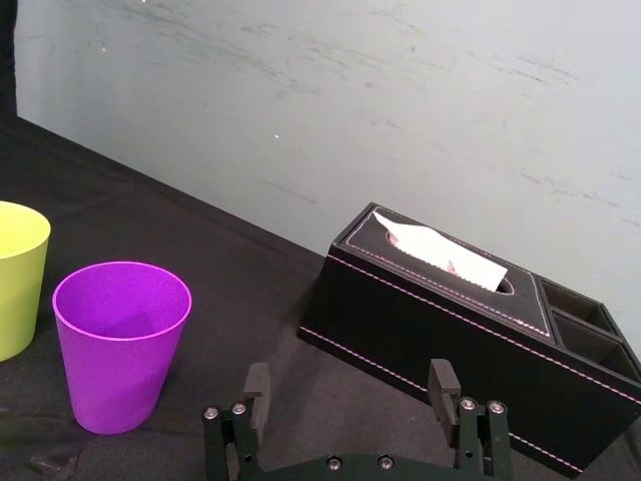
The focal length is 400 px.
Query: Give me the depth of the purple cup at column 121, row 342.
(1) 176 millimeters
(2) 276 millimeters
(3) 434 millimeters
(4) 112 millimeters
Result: 1
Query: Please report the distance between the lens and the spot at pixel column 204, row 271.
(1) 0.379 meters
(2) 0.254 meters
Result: 1
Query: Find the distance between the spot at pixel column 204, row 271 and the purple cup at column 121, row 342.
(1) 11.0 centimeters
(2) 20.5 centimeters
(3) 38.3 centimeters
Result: 2
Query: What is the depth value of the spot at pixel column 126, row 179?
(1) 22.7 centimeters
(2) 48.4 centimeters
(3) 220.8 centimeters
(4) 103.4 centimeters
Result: 2
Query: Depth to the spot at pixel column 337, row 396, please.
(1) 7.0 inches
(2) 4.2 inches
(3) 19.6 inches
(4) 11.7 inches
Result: 4
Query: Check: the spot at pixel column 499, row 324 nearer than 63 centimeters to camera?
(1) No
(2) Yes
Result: 2
